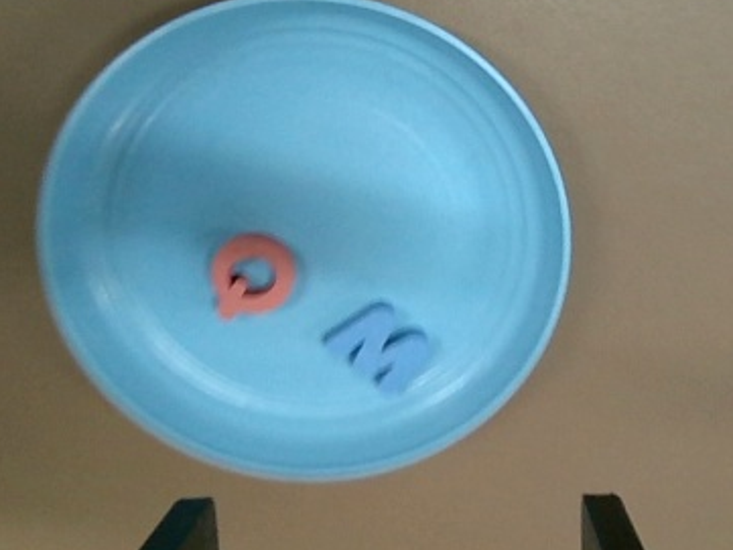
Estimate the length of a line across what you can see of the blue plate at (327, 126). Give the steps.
Actual span ≈ 19.6 cm
Edges: (39, 235), (569, 235)
Span in pixels = 569 - 39 = 530 px
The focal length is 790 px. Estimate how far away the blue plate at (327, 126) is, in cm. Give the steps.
Distance = focal length · actual span / span in pixels = 790 · 19.6 / 530 = 29.2 cm
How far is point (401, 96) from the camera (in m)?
0.30
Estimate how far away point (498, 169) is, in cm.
31.0
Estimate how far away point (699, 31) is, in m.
0.30
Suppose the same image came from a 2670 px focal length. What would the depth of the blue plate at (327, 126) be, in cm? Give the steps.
Distance = focal length · actual span / span in pixels = 2670 · 19.6 / 530 = 98.7 cm
